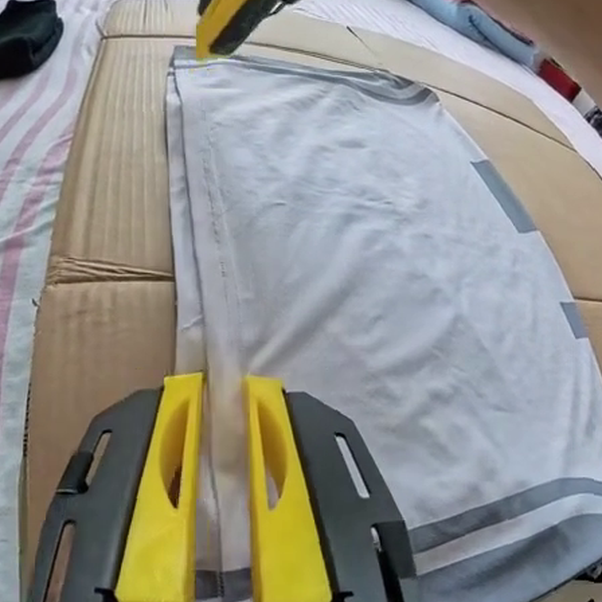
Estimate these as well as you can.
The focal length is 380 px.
does the camera sit more than 12 inches from point (x=94, y=359)
True or false?
False.
What's the camera's distance to point (x=246, y=163)? Report lengths in inches.
About 12.9 inches.
Now find how far point (x=446, y=317) is from point (x=94, y=359). Report lengths in inches.
About 10.3 inches.
Report the point-to-point distance between point (x=522, y=441) and point (x=246, y=163). Report lengths in inches.
About 12.6 inches.
the depth at point (x=446, y=317)? Report lengths in inches.
About 11.9 inches.
Which of the two, point (x=522, y=441) or point (x=7, y=327), is further from the camera?
Point (x=522, y=441).
how far point (x=7, y=327) from point (x=419, y=535)
Report lengths in inches.
About 11.6 inches.
Say the depth of point (x=419, y=535). Report lengths in inches.
About 7.5 inches.
